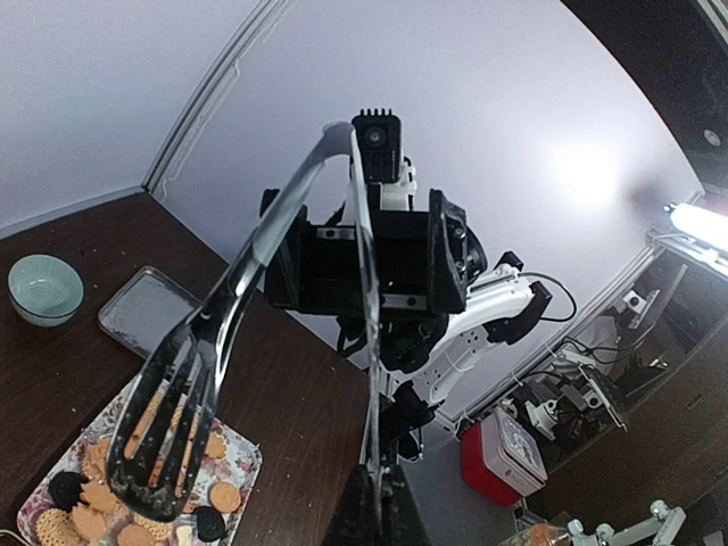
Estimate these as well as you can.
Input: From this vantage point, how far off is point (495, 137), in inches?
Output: That's 28.6 inches.
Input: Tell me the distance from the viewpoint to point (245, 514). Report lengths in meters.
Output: Approximately 0.417 meters.
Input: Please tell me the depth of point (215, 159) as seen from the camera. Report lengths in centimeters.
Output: Estimated at 80.4 centimeters.
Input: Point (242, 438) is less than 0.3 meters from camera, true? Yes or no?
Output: no
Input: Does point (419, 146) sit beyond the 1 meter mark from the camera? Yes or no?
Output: no
